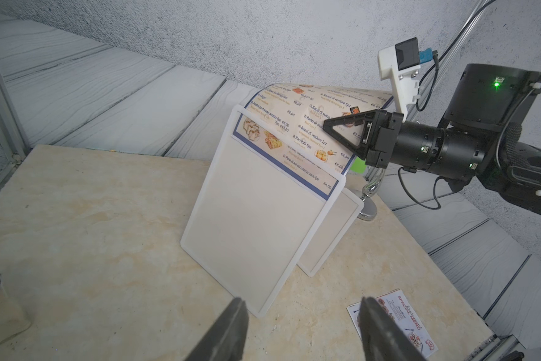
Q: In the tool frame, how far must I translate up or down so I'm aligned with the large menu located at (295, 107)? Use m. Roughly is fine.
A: up 0.04 meters
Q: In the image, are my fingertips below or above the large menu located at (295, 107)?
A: below
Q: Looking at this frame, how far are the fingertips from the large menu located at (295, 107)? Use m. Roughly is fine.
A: 0.28 meters
